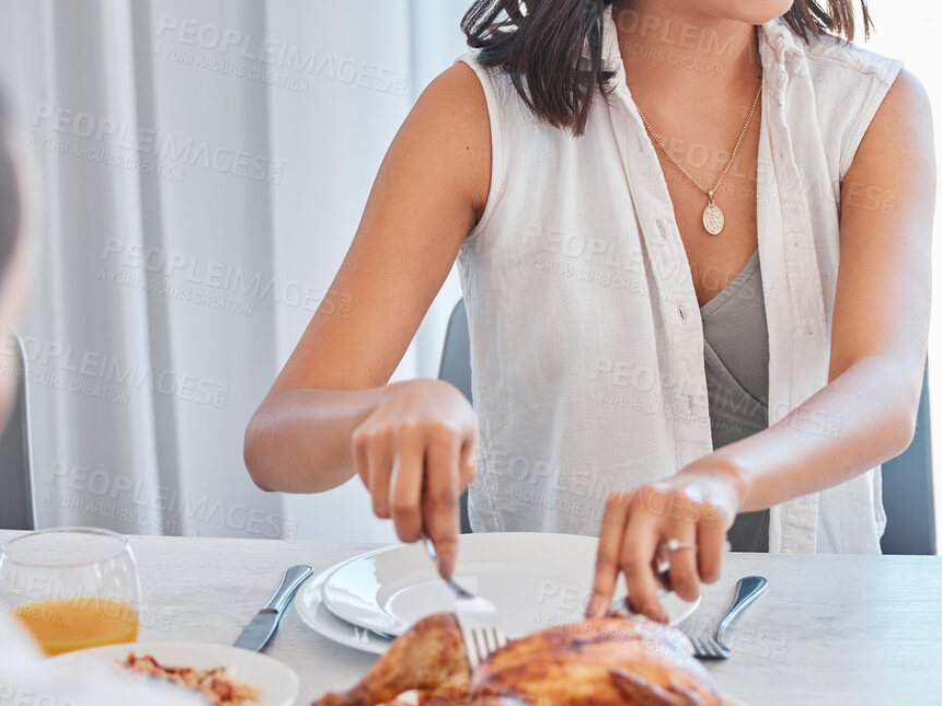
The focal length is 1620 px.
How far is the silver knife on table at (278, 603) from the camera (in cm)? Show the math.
Edges: (307, 565), (246, 649)
Actual span ≈ 8.7 cm
Apparent span = √((307 − 246)² + (649 − 565)²) = 104 px
Distance = focal length × actual span / apparent span = 1620 × 8.7 / 104 = 135.5 cm
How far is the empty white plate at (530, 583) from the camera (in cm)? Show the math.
Edges: (330, 611), (697, 607)
Actual span ≈ 32.6 cm
Apparent span = √((697 − 330)² + (611 − 607)²) = 367 px
Distance = focal length × actual span / apparent span = 1620 × 32.6 / 367 = 143.9 cm
